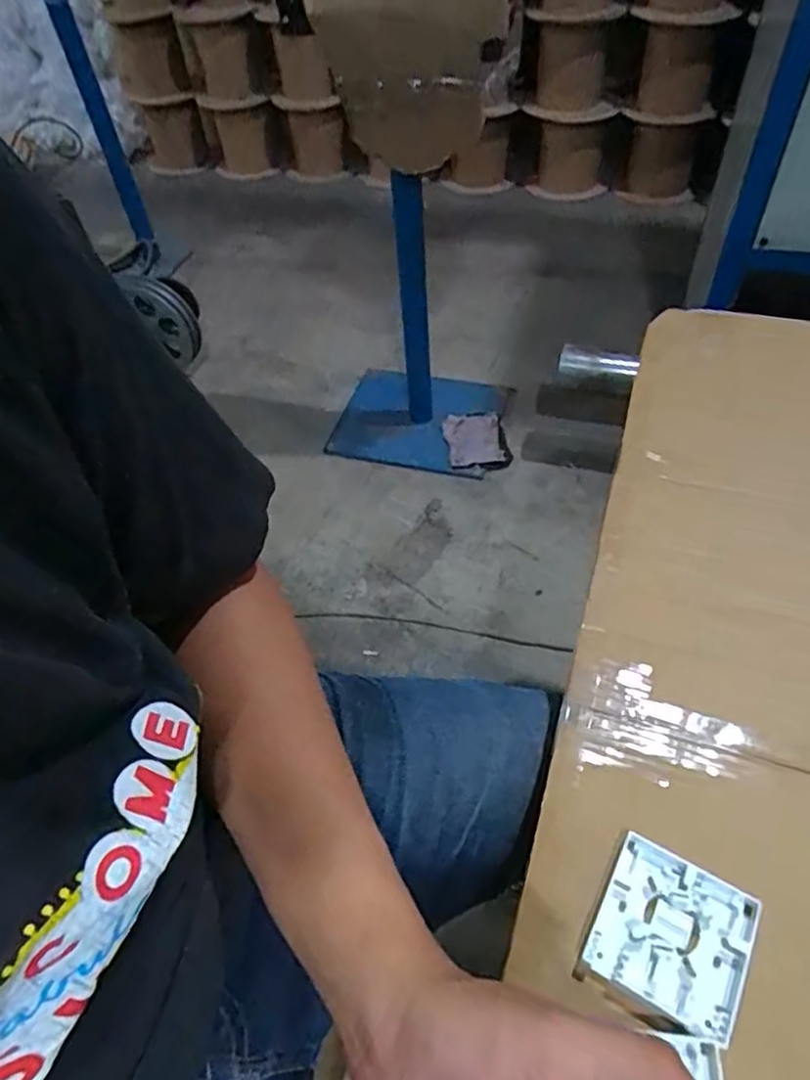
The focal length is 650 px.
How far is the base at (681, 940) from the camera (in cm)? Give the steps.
Edge pixels: (597, 905), (748, 972)
Real size: about 10.4 cm
Apparent size = sqrt((748 - 597)^2 + (972 - 905)^2) = 165 px
Distance from the camera = focal length * real size / apparent size = 650 * 10.4 / 165 = 41.0 cm
